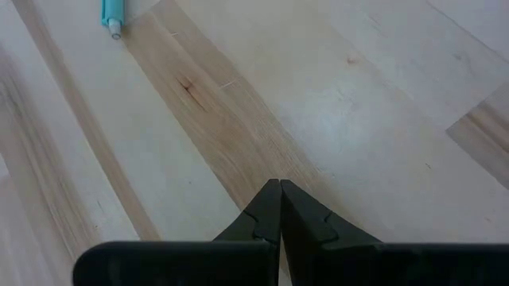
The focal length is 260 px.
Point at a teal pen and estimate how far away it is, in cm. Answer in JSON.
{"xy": [112, 14], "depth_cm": 14.4}
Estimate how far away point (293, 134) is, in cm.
11.9
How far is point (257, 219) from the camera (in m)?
0.07
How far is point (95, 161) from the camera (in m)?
0.13
